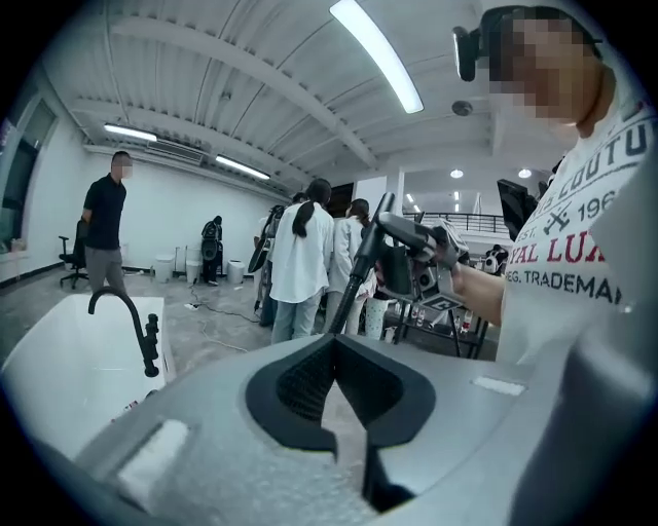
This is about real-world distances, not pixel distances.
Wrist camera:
Operator: how far the spot at pixel <340, 156> from the spot at pixel <322, 289>
Reply in plain English.
Robot: Estimated: 2.56 m.
Operator: quick check: the spot at pixel <322, 289> or the spot at pixel <458, 173> closer to cam? Reply in plain English.
Robot: Should be the spot at pixel <322, 289>.
Operator: is the spot at pixel <241, 250> more distant from the lens than the spot at pixel <365, 194>
Yes or no?
Robot: yes
Operator: How far is the spot at pixel <340, 156> from where the picture was taken? Reply in plain English.
Robot: Close to 2.54 m.
Operator: So how far is the spot at pixel <365, 194> from the spot at pixel <458, 173>? Reply in plain English.
Robot: Approximately 2.19 m.
Operator: What's the z-distance of the spot at pixel <261, 183> from the camera? Reply in plain English.
Robot: I'd say 3.89 m.
